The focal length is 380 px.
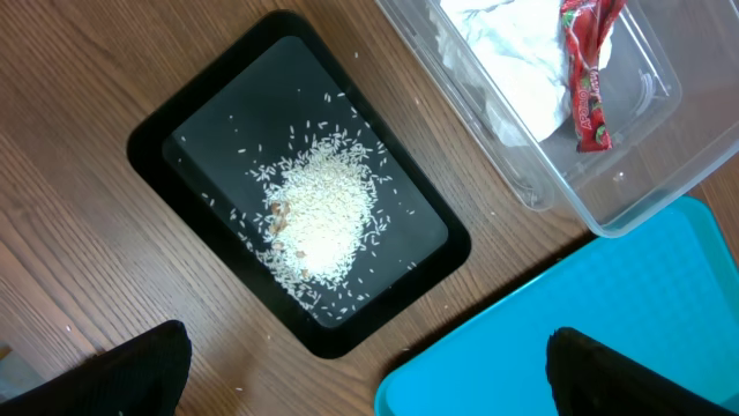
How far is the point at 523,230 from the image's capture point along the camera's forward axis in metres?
0.390

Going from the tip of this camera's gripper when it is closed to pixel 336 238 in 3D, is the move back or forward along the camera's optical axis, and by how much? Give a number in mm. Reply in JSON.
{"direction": "forward", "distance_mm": 280}

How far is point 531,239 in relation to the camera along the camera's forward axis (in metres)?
0.393

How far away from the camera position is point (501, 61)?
12.79 inches

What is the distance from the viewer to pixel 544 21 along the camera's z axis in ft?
1.062

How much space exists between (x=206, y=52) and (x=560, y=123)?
329mm

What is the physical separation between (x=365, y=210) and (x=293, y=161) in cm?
8.4

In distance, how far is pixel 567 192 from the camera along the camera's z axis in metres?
0.280

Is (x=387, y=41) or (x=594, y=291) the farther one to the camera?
(x=594, y=291)

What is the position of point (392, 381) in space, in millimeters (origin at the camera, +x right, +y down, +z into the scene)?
(22, 188, 409)

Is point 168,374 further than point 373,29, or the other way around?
point 373,29

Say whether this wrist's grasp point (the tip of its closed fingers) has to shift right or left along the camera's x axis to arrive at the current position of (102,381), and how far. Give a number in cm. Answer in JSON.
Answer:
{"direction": "left", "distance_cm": 4.6}

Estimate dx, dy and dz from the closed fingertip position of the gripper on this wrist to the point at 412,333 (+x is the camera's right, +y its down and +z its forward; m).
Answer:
(0.045, 0.100, 0.309)

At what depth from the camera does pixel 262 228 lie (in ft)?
1.205

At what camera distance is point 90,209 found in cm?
35.1

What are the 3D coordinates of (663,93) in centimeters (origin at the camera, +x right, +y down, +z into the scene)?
(28.7, -11.5, 36.5)

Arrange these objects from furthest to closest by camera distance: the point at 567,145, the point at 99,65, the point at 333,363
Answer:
the point at 333,363 > the point at 567,145 > the point at 99,65

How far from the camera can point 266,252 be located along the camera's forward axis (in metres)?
0.373

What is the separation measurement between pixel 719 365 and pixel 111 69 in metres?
0.722

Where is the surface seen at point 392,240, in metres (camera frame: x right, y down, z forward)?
(0.020, 0.031, 0.380)

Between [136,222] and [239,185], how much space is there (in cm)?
10.5

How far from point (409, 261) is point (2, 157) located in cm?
38.9

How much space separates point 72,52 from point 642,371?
1.429 feet

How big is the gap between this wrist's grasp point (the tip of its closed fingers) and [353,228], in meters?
0.280

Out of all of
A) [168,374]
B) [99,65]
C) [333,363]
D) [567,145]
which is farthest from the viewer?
[333,363]

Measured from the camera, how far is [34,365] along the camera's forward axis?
14.98 inches

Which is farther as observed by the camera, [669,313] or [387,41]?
[669,313]
